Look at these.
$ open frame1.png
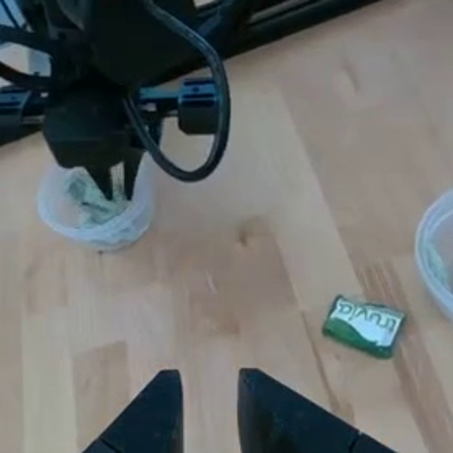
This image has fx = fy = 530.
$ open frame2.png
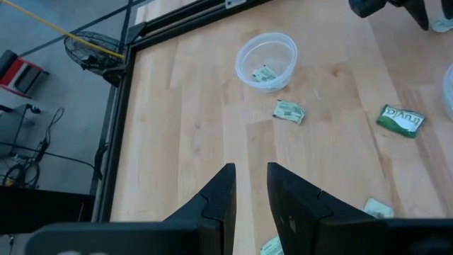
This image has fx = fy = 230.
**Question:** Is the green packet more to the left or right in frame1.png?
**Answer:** right

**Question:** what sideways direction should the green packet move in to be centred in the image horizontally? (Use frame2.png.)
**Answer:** left

